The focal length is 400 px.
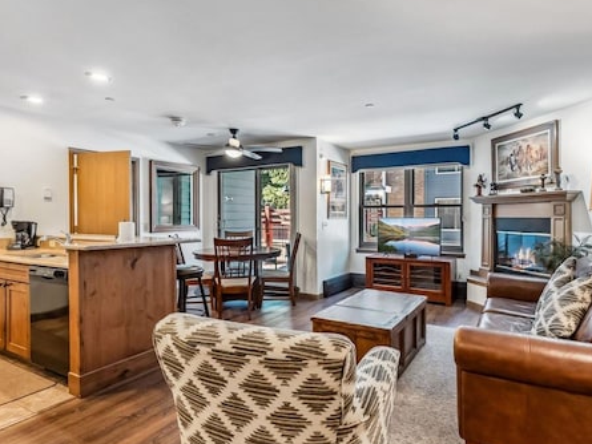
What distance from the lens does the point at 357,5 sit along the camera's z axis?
2.27 meters

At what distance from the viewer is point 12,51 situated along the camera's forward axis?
295 cm

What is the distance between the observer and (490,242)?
196 inches

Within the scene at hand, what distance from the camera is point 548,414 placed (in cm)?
172

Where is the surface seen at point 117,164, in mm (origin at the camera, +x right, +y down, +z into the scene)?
(-1836, -596, 4232)

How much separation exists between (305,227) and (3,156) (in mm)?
3639

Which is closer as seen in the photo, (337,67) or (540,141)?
(337,67)

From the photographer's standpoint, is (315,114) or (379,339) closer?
(379,339)

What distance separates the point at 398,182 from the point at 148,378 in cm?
472

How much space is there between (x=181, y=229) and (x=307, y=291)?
2.22 metres

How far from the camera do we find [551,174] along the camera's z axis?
14.0ft

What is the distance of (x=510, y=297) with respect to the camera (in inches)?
135

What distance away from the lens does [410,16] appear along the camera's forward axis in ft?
7.75

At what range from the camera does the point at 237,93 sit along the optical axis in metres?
3.80

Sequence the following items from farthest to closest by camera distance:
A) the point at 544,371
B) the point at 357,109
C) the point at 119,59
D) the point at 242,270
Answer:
1. the point at 242,270
2. the point at 357,109
3. the point at 119,59
4. the point at 544,371

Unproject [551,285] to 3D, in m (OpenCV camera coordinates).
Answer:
(1.75, 0.43, 2.59)

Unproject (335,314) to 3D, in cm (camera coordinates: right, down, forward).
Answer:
(32, 73, 309)

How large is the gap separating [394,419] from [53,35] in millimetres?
3268

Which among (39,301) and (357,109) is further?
(357,109)

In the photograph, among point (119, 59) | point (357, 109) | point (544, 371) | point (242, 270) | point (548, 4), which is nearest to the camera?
point (544, 371)

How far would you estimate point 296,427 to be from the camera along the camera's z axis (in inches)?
46.8

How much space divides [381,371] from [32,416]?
2.29m

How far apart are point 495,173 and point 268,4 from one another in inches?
159
